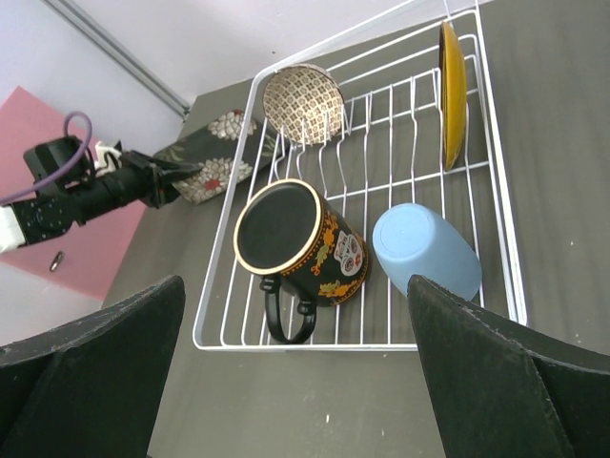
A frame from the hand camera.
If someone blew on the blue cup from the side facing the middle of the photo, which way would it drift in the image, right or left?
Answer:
right
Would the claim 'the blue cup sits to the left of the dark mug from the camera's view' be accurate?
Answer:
no
